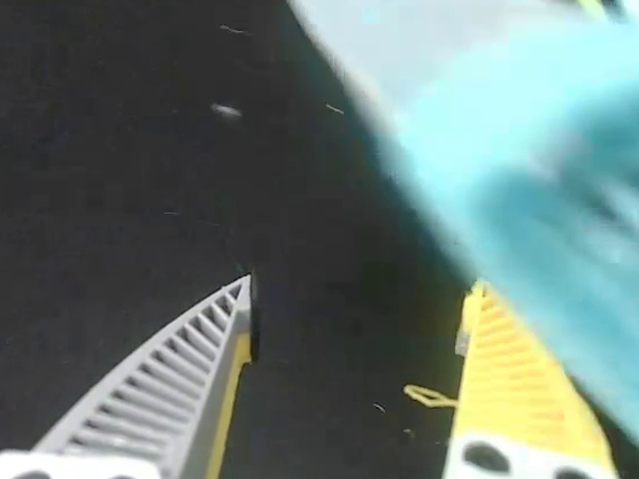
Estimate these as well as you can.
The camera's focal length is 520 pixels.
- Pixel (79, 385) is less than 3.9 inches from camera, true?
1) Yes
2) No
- 2
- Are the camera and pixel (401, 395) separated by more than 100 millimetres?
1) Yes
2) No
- 1
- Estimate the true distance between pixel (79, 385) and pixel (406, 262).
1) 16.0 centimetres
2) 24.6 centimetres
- 1
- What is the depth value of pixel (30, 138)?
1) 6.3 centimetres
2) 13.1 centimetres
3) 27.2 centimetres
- 3
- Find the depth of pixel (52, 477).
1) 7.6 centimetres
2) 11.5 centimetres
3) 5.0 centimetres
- 1
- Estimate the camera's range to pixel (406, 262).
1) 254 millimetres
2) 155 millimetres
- 1
